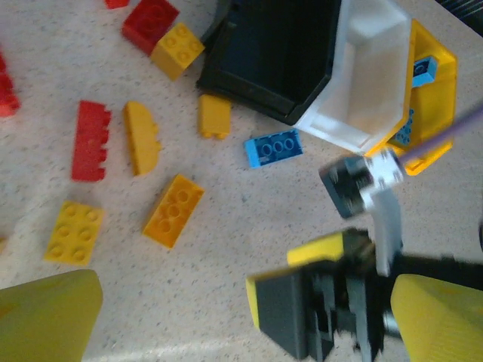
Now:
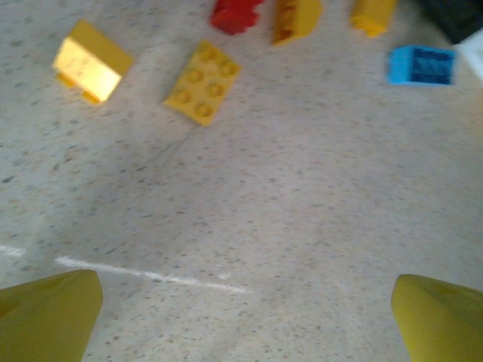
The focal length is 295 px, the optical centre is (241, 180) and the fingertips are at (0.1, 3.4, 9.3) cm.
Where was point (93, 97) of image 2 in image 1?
out of view
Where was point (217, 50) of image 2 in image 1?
[79, 205]
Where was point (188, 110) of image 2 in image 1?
[66, 258]
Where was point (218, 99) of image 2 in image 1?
[90, 242]
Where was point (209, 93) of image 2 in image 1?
[80, 239]
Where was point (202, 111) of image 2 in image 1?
[79, 256]
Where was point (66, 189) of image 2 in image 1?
out of view
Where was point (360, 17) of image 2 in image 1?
[204, 131]
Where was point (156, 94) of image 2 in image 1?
[38, 251]
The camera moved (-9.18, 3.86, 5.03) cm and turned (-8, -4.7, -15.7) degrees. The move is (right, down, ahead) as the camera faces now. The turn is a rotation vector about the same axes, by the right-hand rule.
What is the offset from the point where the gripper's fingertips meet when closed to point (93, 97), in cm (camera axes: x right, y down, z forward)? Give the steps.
In image 1: out of view, so can't triangulate
Depth: about 17.5 cm
Right of the camera = (x - centre x) * depth / focal length = (93 - 241) * 17.5 / 295 = -8.8 cm
Down from the camera = (y - centre y) * depth / focal length = (97 - 180) * 17.5 / 295 = -4.9 cm
Offset = (right, down, depth) - fingertips = (-8.8, -4.9, 17.5) - (0.1, 3.4, 9.3) = (-8.9, -8.3, 8.2) cm
Would closing now pinch that exact spot? no
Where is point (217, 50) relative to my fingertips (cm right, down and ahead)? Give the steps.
In image 1: (79, 205)
Lens distortion: small
Without the rotation = (79, 205) rotated by (8, 4.7, 15.7) degrees = (113, 124)
Shift in x = 113 - 217 = -104 px
Pixels from centre = 113 - 241 = -128 px
Depth = (focal length * move right - pixels from centre * move ahead) / shift = (295 * (-9.18) - (-128) * 5.03) / (-104) = (-2708.1 - (-643.84)) / (-104) = -2064.26 / (-104) = 19.8 cm
Right of the camera = (x - centre x) * depth / focal length = (217 - 241) * 19.8 / 295 = -1.6 cm
Down from the camera = (y - centre y) * depth / focal length = (50 - 180) * 19.8 / 295 = -8.7 cm
Offset = (right, down, depth) - fingertips = (-1.6, -8.7, 19.8) - (0.1, 3.4, 9.3) = (-1.7, -12.1, 10.5) cm
Would closing now pinch that exact spot? no
